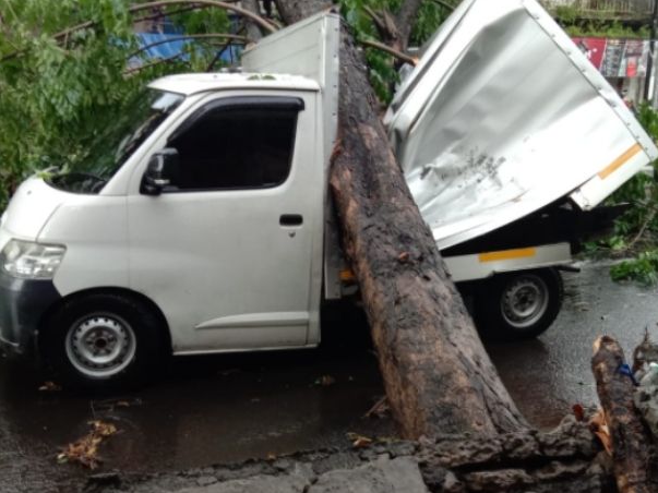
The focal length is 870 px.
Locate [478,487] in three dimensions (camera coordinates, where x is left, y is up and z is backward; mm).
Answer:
(-506, -815, -2946)

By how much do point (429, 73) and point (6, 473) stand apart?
13.1 ft

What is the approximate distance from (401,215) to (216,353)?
162 centimetres

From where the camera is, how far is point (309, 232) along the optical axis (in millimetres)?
5447

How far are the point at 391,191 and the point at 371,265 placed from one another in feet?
2.27

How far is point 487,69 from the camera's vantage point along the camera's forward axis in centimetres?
643

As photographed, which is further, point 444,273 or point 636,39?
point 636,39

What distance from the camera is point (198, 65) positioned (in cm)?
792

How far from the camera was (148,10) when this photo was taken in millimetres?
7285

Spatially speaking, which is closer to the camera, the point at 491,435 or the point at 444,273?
the point at 491,435

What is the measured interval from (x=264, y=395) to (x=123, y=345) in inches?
36.3

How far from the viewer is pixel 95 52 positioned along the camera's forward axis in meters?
6.81

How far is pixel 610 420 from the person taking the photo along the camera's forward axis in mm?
2989

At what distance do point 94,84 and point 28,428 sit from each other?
2.89 meters

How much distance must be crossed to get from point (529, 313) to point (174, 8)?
13.3ft

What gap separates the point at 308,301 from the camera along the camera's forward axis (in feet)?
18.2

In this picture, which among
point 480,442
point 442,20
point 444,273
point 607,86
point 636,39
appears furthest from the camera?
point 636,39

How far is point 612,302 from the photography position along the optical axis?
7673 millimetres

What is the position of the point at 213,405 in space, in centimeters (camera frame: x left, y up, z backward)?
(70, -97, -537)

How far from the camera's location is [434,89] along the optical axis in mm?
6413

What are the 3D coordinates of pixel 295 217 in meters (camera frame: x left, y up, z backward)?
(0.21, 0.18, -5.41)

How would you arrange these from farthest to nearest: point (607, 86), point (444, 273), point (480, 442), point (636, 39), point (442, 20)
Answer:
1. point (636, 39)
2. point (442, 20)
3. point (607, 86)
4. point (444, 273)
5. point (480, 442)

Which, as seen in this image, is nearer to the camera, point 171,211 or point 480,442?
point 480,442
